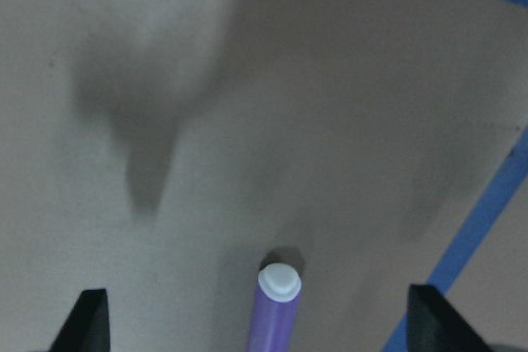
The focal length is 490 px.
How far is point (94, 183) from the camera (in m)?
0.162
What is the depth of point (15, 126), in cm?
15.2
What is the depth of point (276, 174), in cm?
15.9
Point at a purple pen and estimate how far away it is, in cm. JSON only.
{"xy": [278, 289], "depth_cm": 16.8}
